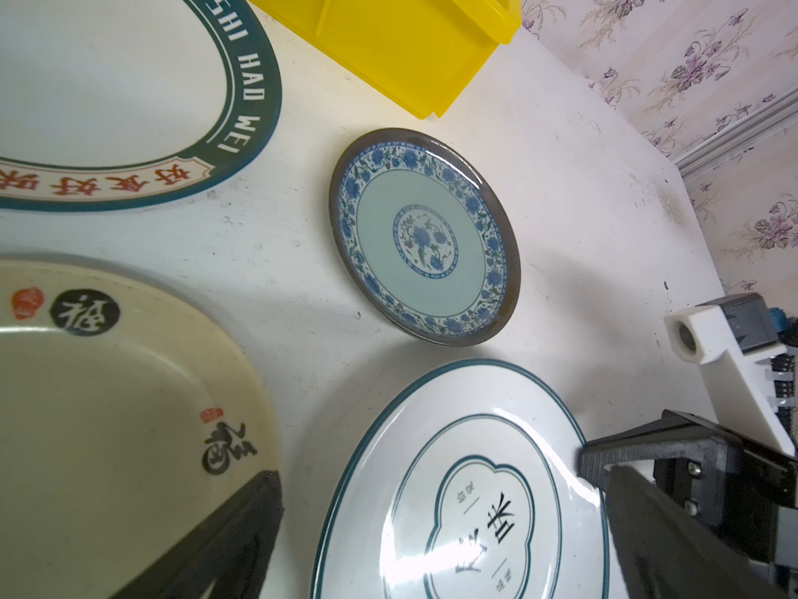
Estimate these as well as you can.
From fingertips to the cream plate at (104, 415), what's the distance?
Roughly 0.126 m.
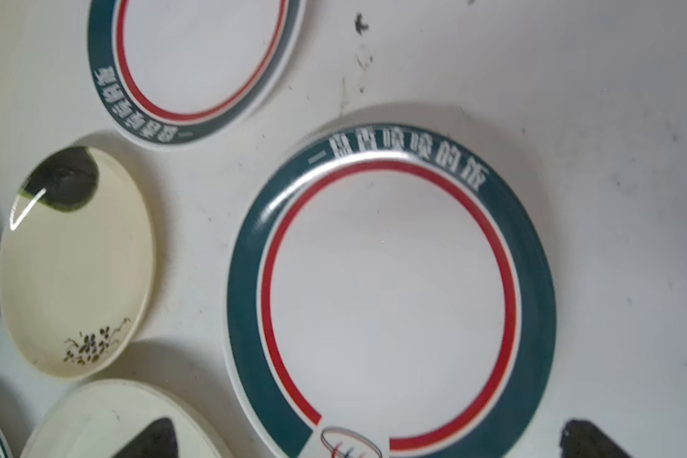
From fingertips to the ringed plate at (391, 310), what's the distance?
Roughly 0.135 m.
